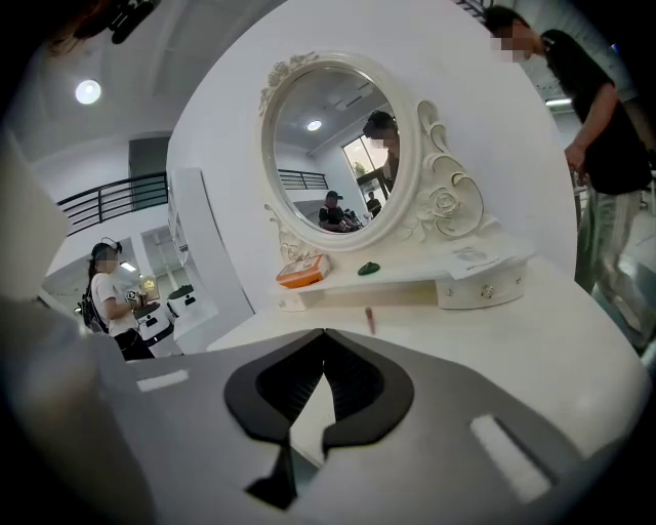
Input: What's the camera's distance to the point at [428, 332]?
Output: 225mm
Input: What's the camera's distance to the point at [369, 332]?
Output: 294mm
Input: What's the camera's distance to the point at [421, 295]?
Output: 326mm
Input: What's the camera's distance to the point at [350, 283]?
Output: 353mm
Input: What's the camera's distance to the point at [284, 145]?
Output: 485mm
